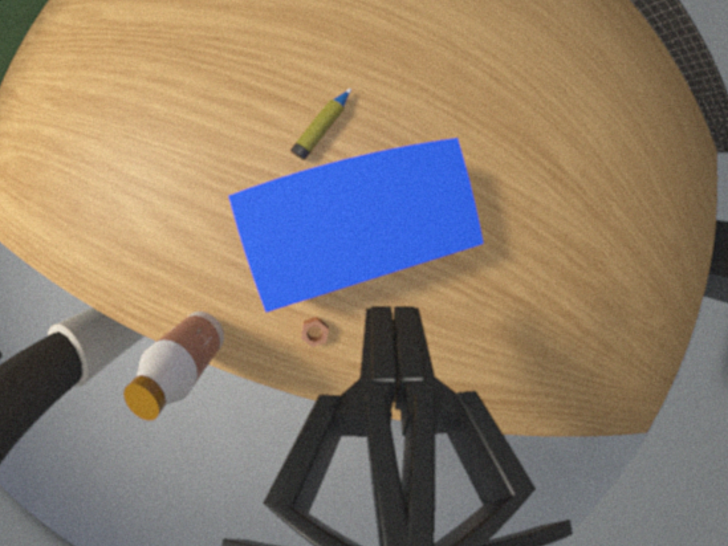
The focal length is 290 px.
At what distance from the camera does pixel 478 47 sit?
0.271 meters

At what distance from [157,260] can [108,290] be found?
0.285 ft

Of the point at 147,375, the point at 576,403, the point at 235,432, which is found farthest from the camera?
the point at 235,432

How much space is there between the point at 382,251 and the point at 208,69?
27.5cm

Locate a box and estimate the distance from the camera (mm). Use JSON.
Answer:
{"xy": [356, 220], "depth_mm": 213}

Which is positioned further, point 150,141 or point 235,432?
point 235,432

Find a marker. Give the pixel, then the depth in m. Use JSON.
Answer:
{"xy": [320, 126], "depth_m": 0.247}

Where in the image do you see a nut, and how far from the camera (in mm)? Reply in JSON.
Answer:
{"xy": [310, 338], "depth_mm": 289}

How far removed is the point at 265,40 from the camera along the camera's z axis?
23.4 cm

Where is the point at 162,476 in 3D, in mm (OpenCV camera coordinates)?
(-1146, 1125, 1063)

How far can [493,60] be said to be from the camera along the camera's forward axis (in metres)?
0.277

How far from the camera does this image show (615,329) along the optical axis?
1.277ft

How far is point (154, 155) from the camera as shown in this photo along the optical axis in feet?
0.776

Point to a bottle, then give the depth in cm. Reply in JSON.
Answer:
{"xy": [174, 365], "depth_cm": 17.5}

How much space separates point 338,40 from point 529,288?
1.238 ft

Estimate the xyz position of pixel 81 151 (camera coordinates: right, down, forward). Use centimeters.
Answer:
(-34.6, -15.1, 21.2)

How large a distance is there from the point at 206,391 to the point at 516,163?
129.8cm

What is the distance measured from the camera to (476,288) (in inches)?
12.56

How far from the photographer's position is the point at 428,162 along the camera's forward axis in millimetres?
214

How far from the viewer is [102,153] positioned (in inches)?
8.68

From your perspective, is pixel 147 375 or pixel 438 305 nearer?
pixel 147 375
